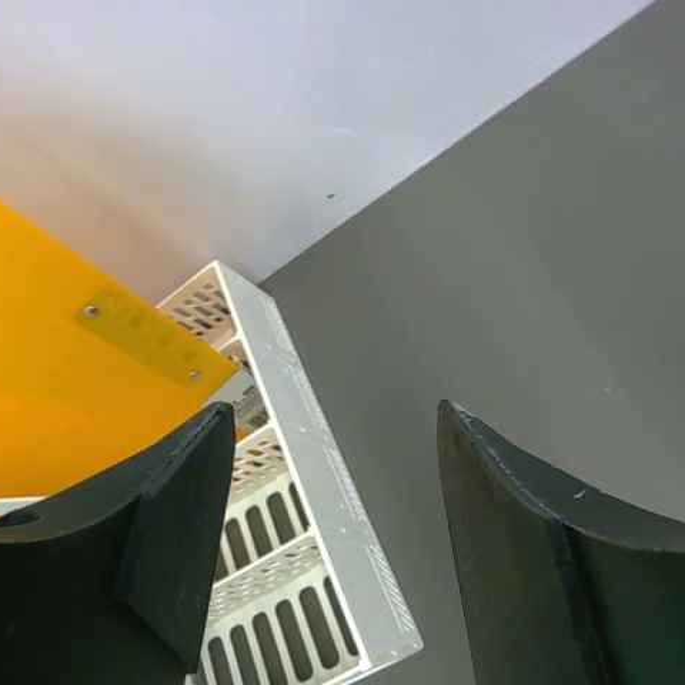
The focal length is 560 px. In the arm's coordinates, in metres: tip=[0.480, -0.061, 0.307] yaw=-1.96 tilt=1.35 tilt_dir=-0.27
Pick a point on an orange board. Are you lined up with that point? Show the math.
Orange board: at (23, 374)
Spot straight below the gripper: (536, 531)
Error right in the picture ≈ -0.263 m
Error up in the picture ≈ 0.089 m
Picture right, in the arm's axes = (cos(yaw), sin(yaw)) = (cos(-1.96), sin(-1.96)) = (-0.379, -0.925)
Picture up, in the arm's axes = (-sin(yaw), cos(yaw)) = (0.925, -0.379)
Move = error right × picture right + error up × picture up = -0.263 × (-0.379, -0.925) + 0.089 × (0.925, -0.379) = (0.182, 0.210) m
Goal = tip + move = (0.480, -0.061) + (0.182, 0.210) = (0.662, 0.149) m
Distance to move = √(0.182² + 0.210²) = 0.278 m
Lined up (within 0.02 m)? 0.278 ≥ 0.02, so no
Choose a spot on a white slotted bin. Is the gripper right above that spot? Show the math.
White slotted bin: at (308, 607)
Spot straight below the gripper: (536, 531)
Error right in the picture ≈ -0.174 m
Error up in the picture ≈ -0.044 m
Picture right, in the arm's axes = (cos(yaw), sin(yaw)) = (cos(-1.96), sin(-1.96)) = (-0.379, -0.925)
Picture up, in the arm's axes = (-sin(yaw), cos(yaw)) = (0.925, -0.379)
Move = error right × picture right + error up × picture up = -0.174 × (-0.379, -0.925) + (-0.044) × (0.925, -0.379) = (0.025, 0.178) m
Goal = tip + move = (0.480, -0.061) + (0.025, 0.178) = (0.505, 0.117) m
Distance to move = √(0.025² + 0.178²) = 0.180 m
Lined up (within 0.02 m)? 0.180 ≥ 0.02, so no
